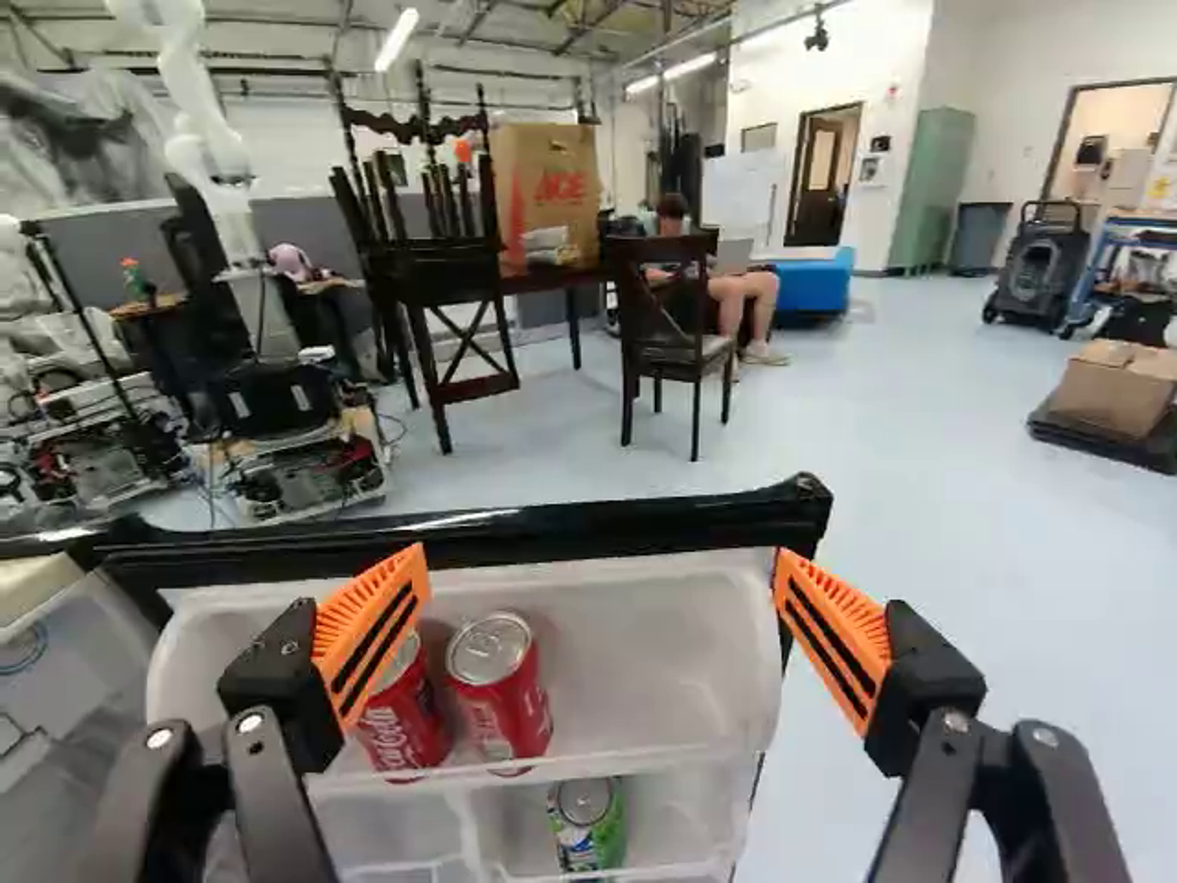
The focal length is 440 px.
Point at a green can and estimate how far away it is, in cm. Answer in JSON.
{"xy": [589, 834], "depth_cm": 34.5}
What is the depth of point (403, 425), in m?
2.405
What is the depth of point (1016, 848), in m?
0.092
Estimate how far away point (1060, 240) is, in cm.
318.5
